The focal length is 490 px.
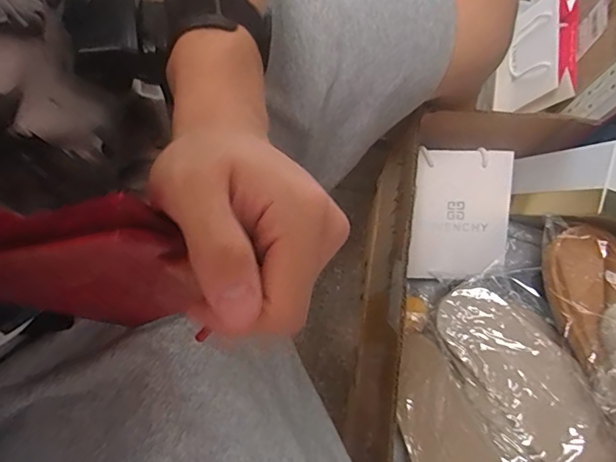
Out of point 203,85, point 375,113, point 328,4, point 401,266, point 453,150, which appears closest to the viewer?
point 203,85

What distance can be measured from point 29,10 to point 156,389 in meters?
0.24

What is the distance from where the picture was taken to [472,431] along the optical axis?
536 mm

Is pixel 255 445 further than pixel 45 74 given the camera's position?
Yes

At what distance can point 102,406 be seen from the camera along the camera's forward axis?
33.1cm

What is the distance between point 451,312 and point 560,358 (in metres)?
0.12

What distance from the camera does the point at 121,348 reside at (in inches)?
13.68

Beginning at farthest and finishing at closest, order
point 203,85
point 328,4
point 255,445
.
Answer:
point 328,4, point 255,445, point 203,85

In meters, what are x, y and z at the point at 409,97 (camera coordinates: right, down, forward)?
(0.098, -0.130, 0.469)

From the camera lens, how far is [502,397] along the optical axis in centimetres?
53.2

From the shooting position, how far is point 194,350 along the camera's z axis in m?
0.39

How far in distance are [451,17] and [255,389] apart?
36.7 centimetres

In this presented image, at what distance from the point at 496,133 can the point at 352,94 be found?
0.820 feet

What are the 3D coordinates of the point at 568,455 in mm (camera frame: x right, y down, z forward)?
(272, 234, 495)

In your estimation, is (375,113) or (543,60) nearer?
(375,113)

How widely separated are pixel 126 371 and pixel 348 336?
64.2cm

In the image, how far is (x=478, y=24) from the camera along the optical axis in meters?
0.48

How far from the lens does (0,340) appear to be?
0.30m

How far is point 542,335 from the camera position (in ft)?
1.76

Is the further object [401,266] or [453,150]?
[453,150]

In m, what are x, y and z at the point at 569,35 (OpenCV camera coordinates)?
(0.482, -0.360, 0.876)

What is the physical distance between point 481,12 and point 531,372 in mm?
385

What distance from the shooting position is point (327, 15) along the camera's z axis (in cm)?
41.6
